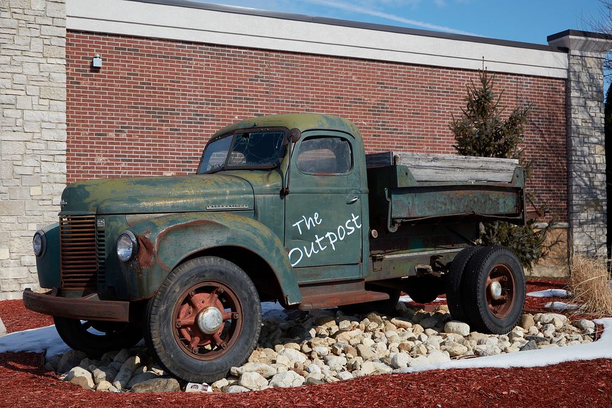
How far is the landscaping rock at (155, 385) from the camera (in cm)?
449.6
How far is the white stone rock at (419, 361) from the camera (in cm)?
500.8
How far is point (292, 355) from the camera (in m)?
5.227
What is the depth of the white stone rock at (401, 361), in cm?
488.7
